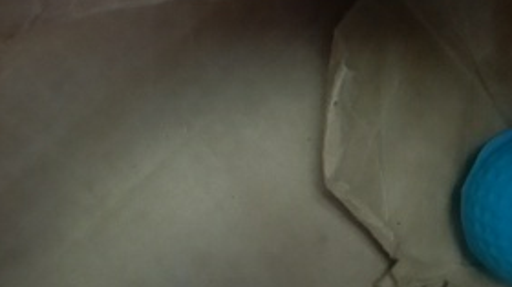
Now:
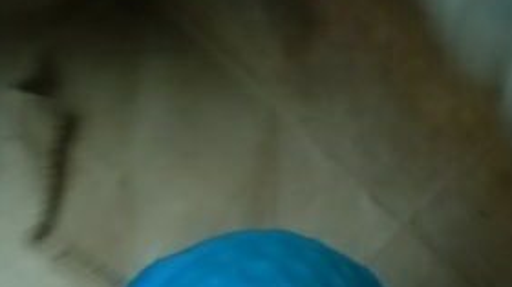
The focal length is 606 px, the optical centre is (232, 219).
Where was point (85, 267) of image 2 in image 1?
[340, 202]
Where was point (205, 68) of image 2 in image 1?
[437, 50]
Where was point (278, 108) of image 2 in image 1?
[487, 87]
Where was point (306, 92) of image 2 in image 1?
[509, 76]
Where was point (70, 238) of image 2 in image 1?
[330, 178]
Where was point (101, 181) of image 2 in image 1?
[357, 135]
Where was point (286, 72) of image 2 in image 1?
[497, 59]
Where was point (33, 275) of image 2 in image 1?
[299, 205]
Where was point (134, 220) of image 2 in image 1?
[380, 167]
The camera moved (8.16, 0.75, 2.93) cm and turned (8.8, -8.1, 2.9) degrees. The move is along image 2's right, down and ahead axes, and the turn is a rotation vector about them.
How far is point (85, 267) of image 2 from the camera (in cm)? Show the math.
Match in image 1: (340, 202)
Lens distortion: small
With the camera's turn undone = (340, 202) rotated by (-8.8, 8.1, -2.9) degrees = (434, 289)
Shift in x = 434 - 85 = 349 px
Pixels from centre = 434 - 232 = 202 px
Depth = (focal length × move right - pixels from centre × move ahead) / shift = (606 × 8.16 - 202 × 2.93) / 349 = (4944.96 - 591.86) / 349 = 4353.1 / 349 = 12.5 cm
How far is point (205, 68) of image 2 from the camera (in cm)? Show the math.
Match in image 1: (437, 50)
Lens distortion: small
With the camera's turn undone = (437, 50) rotated by (-8.8, 8.1, -2.9) degrees = (522, 128)
Shift in x = 522 - 205 = 317 px
Pixels from centre = 522 - 232 = 290 px
Depth = (focal length × move right - pixels from centre × move ahead) / shift = (606 × 8.16 - 290 × 2.93) / 317 = (4944.96 - 849.7) / 317 = 4095.26 / 317 = 12.9 cm
